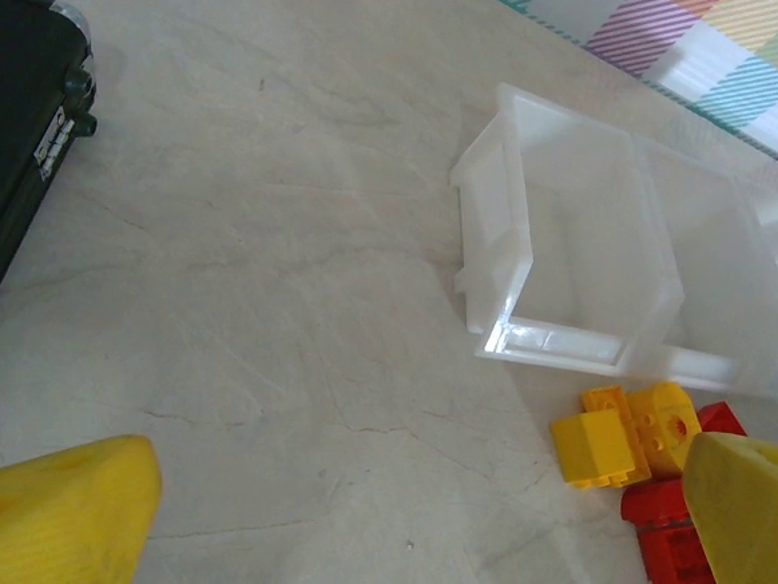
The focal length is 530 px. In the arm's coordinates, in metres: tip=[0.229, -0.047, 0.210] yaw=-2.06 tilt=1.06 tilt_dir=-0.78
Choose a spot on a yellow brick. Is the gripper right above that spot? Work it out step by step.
Yellow brick: pixel (591, 444)
Where the gripper would land: (229, 531)
Offset right in the picture: about 0.200 m
Offset up in the picture: about 0.050 m
Picture right, in the arm's axes = (cos(yaw), sin(yaw)) = (cos(-2.06), sin(-2.06)) = (-0.470, -0.883)
Picture up, in the arm's axes = (-sin(yaw), cos(yaw)) = (0.883, -0.470)
Move = offset right * picture right + offset up * picture up = 0.200 * (-0.470, -0.883) + 0.050 * (0.883, -0.470) = (-0.050, -0.200) m
New position = tip + move = (0.229, -0.047) + (-0.050, -0.200) = (0.179, -0.247) m
Length of the move = sqrt((-0.050)^2 + (-0.200)^2) = 0.206 m
Lined up (within 0.02 m)? 0.206 >= 0.02, so no
